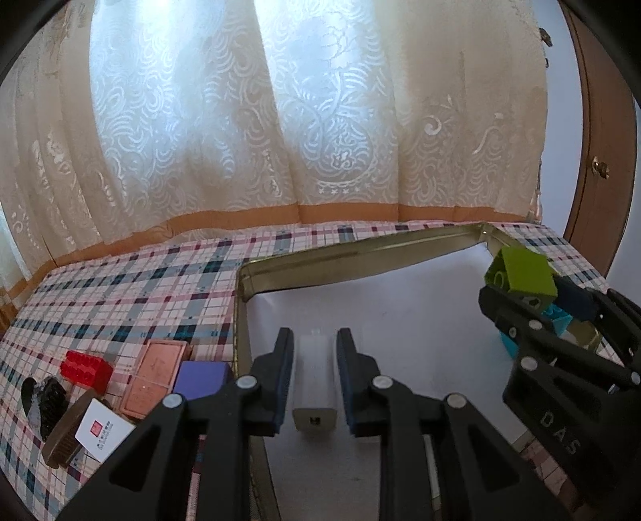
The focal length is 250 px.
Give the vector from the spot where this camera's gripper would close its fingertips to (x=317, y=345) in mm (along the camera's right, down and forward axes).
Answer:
(3, 5, 4)

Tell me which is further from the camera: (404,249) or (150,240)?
(150,240)

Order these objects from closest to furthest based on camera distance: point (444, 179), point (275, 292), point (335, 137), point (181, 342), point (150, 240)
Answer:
point (181, 342) < point (275, 292) < point (335, 137) < point (444, 179) < point (150, 240)

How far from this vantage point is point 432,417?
0.200 ft

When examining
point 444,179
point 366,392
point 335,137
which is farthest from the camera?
point 444,179

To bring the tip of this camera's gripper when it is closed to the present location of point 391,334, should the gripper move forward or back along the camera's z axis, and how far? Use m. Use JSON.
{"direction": "forward", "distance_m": 0.051}

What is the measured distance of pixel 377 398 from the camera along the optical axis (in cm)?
7.0

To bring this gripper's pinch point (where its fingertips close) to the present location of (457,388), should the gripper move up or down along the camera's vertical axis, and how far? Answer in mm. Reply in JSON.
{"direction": "down", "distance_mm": 45}

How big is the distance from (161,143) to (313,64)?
0.789 ft

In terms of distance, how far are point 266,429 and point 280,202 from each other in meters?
0.309

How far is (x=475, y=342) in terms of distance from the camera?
6.51 inches

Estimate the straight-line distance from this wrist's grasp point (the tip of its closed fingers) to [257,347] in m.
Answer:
0.062

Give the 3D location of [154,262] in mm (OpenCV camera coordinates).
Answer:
(-238, -17, 310)

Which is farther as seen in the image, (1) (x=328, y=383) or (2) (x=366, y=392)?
(1) (x=328, y=383)

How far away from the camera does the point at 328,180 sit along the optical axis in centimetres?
31.6

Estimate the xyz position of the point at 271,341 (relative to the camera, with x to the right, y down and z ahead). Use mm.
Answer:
(-32, 51, 178)

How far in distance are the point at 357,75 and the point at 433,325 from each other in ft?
0.931

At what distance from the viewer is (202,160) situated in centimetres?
29.3

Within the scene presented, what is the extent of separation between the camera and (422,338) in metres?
0.176

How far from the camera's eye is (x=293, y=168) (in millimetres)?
307

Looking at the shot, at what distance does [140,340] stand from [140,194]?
234 millimetres

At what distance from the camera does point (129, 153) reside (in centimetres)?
24.8

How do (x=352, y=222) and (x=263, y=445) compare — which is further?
(x=352, y=222)

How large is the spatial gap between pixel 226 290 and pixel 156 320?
86 mm

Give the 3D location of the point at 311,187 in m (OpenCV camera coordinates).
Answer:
(-0.003, -0.121, 0.325)

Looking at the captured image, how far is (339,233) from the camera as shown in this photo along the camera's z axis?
0.332 metres

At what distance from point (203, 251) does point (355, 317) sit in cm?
23.6
